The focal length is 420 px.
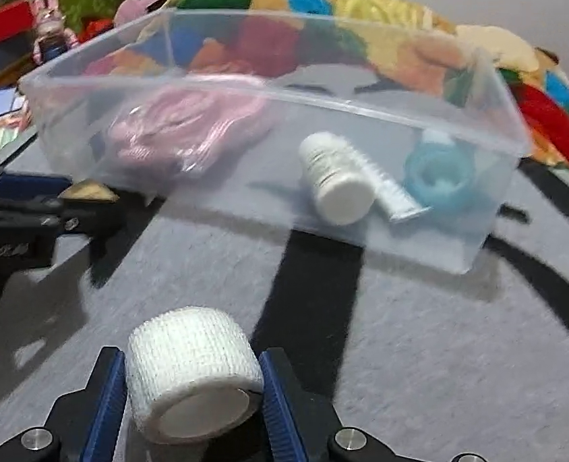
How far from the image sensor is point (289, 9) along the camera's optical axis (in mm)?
696

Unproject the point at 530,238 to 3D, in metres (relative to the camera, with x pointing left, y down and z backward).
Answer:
(-0.143, 0.002, -0.210)

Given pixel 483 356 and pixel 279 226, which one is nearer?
pixel 483 356

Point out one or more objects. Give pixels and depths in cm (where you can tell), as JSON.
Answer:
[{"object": "blue ring", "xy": [439, 178]}, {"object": "white bandage roll", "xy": [191, 376], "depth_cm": 9.5}, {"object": "bin", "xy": [452, 243], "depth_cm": 18.2}]

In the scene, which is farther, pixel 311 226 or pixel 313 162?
pixel 311 226

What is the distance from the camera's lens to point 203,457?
0.120 m

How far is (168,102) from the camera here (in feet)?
0.586

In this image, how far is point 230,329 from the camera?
112 mm

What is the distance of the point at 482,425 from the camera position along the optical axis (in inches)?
5.15

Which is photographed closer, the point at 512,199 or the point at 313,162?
the point at 313,162

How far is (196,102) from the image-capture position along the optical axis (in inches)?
6.87

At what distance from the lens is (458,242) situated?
18.0cm

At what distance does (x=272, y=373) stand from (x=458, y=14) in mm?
1746

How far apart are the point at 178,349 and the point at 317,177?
10.6 cm

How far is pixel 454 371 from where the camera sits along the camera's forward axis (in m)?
0.149

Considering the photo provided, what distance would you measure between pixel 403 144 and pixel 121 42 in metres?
0.214

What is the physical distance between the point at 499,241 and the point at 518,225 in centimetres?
2.5

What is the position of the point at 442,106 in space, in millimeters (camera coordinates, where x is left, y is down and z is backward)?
(-121, -91, -285)
